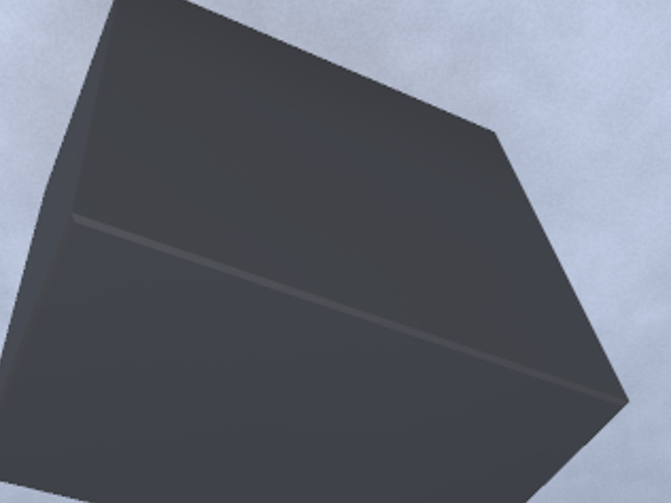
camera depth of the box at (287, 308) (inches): 5
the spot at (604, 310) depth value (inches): 11
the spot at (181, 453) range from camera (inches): 6
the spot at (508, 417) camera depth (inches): 6
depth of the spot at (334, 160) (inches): 7
